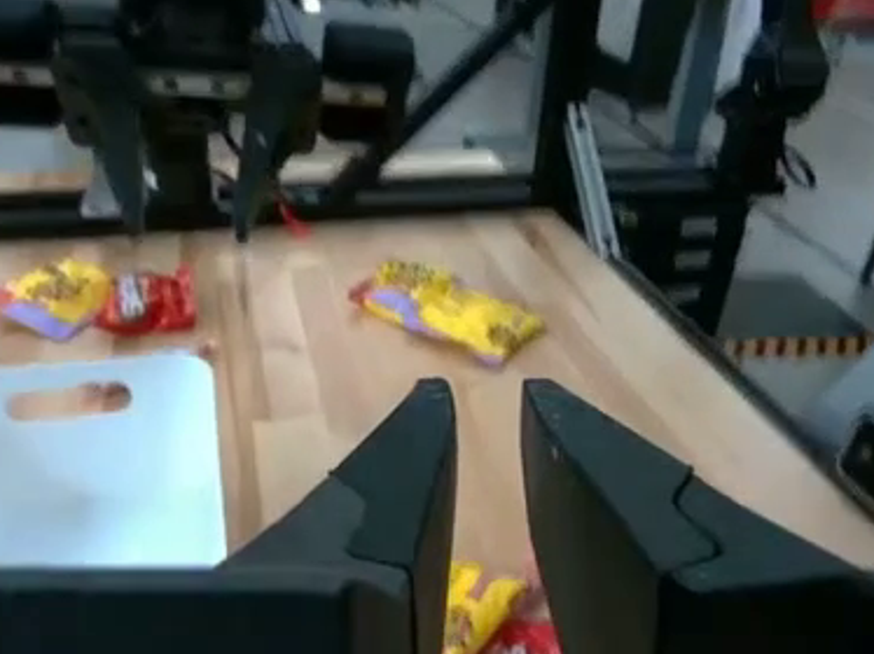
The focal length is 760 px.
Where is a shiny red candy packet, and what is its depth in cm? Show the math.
Location: (150, 297)
Endpoints: (104, 307), (192, 297)
Size in pixels = √((192 - 104)² + (307 - 297)²) = 89 px
True size ≈ 6.0 cm
Depth = focal length × true size / size in pixels = 760 × 6.0 / 89 = 51.2 cm
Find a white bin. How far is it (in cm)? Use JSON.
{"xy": [82, 491], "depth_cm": 38.4}
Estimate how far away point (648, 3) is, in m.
3.48
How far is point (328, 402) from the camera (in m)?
0.48
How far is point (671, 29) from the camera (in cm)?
326.0
